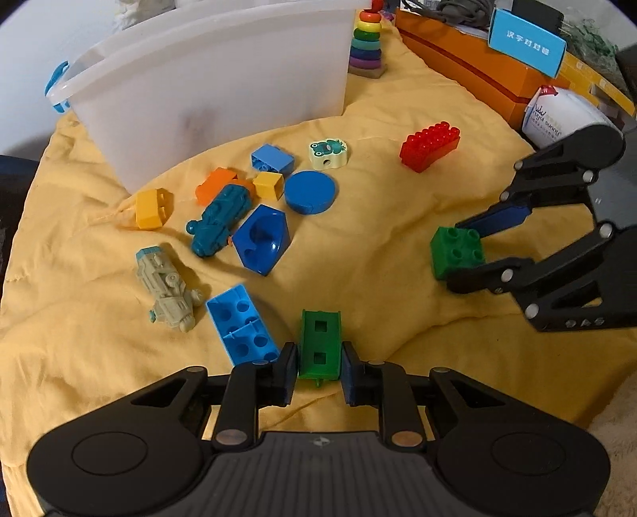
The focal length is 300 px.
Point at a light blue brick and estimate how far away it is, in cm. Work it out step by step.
Position in the image: (241, 324)
Edge pixels: (221, 339), (262, 319)
Span in the image = sqrt((262 - 221)^2 + (339 - 319)^2) = 46 px
True span ≈ 2.4 cm
Depth = focal length * true span / span in the image = 300 * 2.4 / 46 = 15.7 cm
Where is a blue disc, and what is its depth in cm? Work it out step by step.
Position in the image: (309, 192)
Edge pixels: (284, 194), (337, 190)
Span in the image = sqrt((337 - 284)^2 + (194 - 190)^2) = 53 px
True span ≈ 3.9 cm
Depth = focal length * true span / span in the image = 300 * 3.9 / 53 = 22.1 cm
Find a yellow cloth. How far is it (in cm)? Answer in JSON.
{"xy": [358, 247], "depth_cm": 19.4}
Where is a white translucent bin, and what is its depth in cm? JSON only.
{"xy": [219, 100], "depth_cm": 19.5}
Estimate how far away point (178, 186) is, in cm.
21.8
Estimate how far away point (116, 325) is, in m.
0.166
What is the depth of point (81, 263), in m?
0.189
